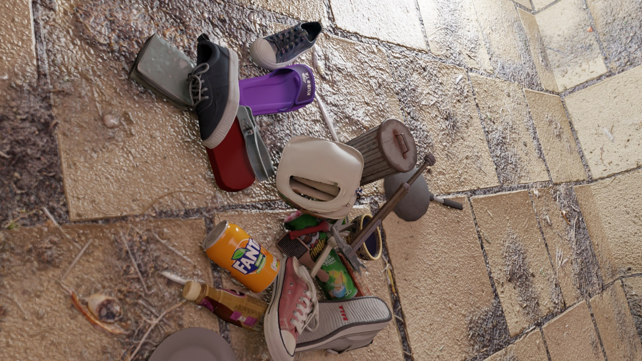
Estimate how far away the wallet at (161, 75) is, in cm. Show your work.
Opposite edges: (131, 69), (192, 104)
True span across the view ≈ 13.9 cm
Apparent span = √((192 - 131)² + (104 - 69)²) = 70 px
Focal length ≈ 460 px
Depth = focal length · true span / apparent span = 460 · 13.9 / 70 = 91.3 cm
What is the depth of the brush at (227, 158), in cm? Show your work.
Opposite edges: (233, 122), (250, 185)
True span across the view ≈ 13.3 cm
Apparent span = √((250 - 233)² + (185 - 122)²) = 65 px
Depth = focal length · true span / apparent span = 460 · 13.3 / 65 = 94.1 cm
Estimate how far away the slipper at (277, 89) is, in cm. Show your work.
Opposite edges: (239, 102), (314, 80)
True span across the view ≈ 18.3 cm
Apparent span = √((314 - 239)² + (102 - 80)²) = 78 px
Depth = focal length · true span / apparent span = 460 · 18.3 / 78 = 107.9 cm
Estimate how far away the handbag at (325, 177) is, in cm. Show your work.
Opposite edges: (277, 167), (360, 186)
True span across the view ≈ 18.5 cm
Apparent span = √((360 - 277)² + (186 - 167)²) = 85 px
Depth = focal length · true span / apparent span = 460 · 18.5 / 85 = 100.1 cm
